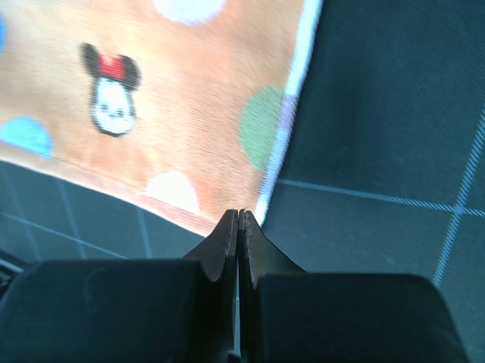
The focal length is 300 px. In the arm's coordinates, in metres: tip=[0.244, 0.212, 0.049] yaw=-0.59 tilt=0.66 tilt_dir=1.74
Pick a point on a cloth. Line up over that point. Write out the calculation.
Cloth: at (154, 103)
Going straight down, the gripper lands at: (268, 188)
Offset right in the picture ≈ -0.081 m
Offset up in the picture ≈ 0.045 m
Picture right, in the arm's axes = (cos(yaw), sin(yaw)) = (cos(-0.59), sin(-0.59)) = (0.831, -0.556)
Picture up, in the arm's axes = (-sin(yaw), cos(yaw)) = (0.556, 0.831)
Move = offset right × picture right + offset up × picture up = -0.081 × (0.831, -0.556) + 0.045 × (0.556, 0.831) = (-0.042, 0.082) m
New position = tip + move = (0.244, 0.212) + (-0.042, 0.082) = (0.202, 0.294) m
Length of the move = √((-0.042)² + 0.082²) = 0.092 m
Lined up before moving (within 0.02 m)? 0.092 ≥ 0.02, so no
